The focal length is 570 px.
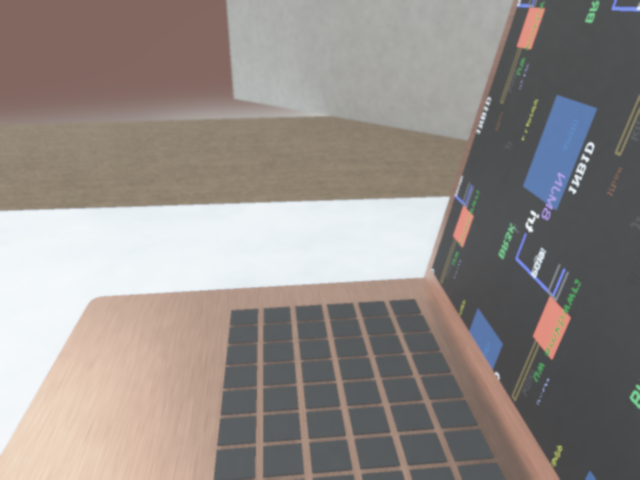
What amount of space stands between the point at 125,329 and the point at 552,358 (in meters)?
0.22

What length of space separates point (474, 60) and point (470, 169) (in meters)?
3.24

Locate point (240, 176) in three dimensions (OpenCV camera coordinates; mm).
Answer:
(-400, -319, 2865)

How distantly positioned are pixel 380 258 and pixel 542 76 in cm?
19.7

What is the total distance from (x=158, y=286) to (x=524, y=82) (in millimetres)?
266

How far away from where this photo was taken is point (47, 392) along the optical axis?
10.69 inches

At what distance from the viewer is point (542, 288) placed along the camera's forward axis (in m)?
0.24

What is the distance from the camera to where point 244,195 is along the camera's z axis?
2589 mm

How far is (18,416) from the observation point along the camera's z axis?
0.28 metres

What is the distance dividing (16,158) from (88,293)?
3.33 metres

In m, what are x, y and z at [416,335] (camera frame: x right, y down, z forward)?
(0.052, 0.052, 0.309)

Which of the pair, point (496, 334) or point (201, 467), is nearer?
point (201, 467)

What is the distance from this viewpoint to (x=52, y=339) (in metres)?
0.34

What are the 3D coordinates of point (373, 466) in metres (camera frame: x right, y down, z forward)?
(0.021, 0.089, 0.224)

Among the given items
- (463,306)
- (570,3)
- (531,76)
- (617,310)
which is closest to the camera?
(617,310)

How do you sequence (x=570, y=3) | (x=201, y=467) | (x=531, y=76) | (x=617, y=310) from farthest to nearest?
(x=531, y=76) → (x=570, y=3) → (x=201, y=467) → (x=617, y=310)

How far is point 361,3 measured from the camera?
376.9cm

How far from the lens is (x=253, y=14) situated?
4.57m

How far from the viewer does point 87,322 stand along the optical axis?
33.0 centimetres

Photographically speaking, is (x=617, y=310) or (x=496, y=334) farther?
(x=496, y=334)

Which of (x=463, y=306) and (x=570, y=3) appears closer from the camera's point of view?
(x=570, y=3)

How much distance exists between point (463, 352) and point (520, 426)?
62mm

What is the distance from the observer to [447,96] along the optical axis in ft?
11.48
